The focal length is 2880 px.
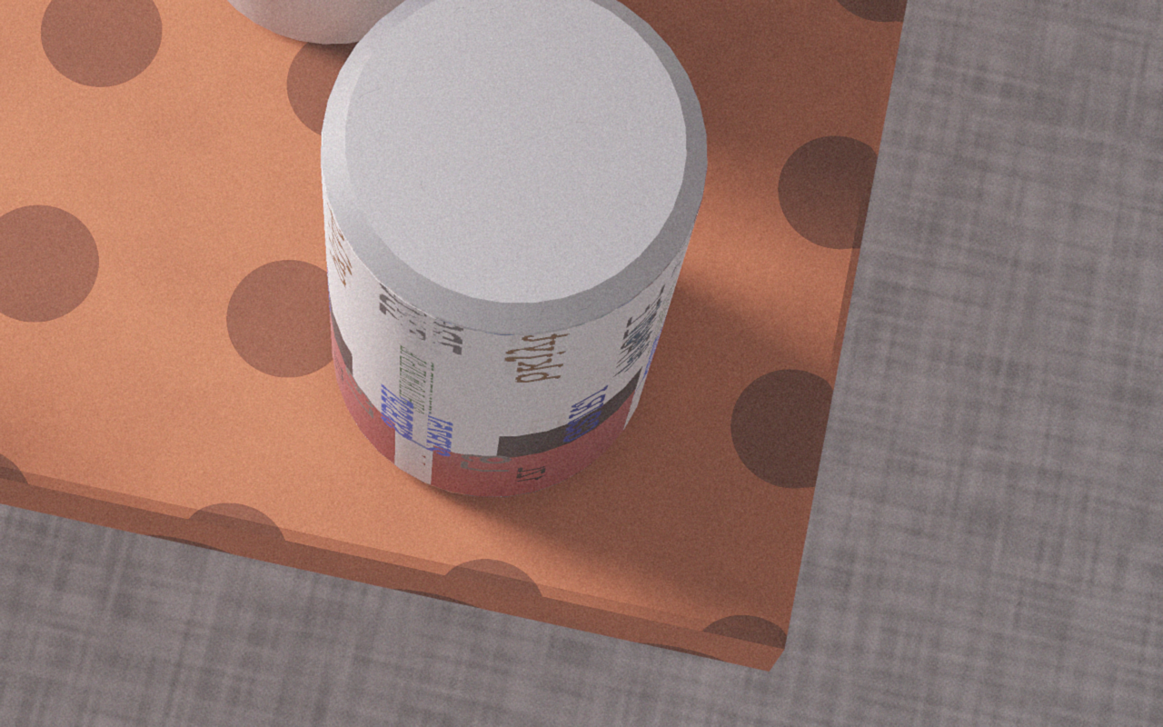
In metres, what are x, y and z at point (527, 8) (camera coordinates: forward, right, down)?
(0.494, -0.009, -0.061)

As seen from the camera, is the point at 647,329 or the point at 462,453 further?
the point at 462,453

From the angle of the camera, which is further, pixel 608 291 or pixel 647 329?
pixel 647 329

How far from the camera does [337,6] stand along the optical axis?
601 mm

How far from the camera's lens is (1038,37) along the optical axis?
4.866ft

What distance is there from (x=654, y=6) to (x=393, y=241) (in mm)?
166

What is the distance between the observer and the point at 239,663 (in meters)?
1.363

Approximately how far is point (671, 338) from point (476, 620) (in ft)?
2.569

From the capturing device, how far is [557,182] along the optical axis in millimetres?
485

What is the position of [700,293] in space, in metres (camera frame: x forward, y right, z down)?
(0.610, 0.025, -0.015)

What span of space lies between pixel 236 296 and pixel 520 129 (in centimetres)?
13.4

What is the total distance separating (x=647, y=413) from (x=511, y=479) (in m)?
0.040

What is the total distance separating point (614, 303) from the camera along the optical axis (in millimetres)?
484

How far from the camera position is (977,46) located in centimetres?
147.9

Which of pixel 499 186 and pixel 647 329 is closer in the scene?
pixel 499 186

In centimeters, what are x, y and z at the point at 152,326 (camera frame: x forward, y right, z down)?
(60.0, -9.0, -0.8)

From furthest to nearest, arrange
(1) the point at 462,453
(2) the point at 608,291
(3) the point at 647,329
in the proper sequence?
(1) the point at 462,453
(3) the point at 647,329
(2) the point at 608,291

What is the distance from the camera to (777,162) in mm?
620

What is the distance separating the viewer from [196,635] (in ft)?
4.480

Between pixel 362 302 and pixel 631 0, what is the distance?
0.150m

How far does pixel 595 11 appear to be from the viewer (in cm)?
49.5

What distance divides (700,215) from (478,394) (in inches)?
4.44

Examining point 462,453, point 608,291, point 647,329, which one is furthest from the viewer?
point 462,453
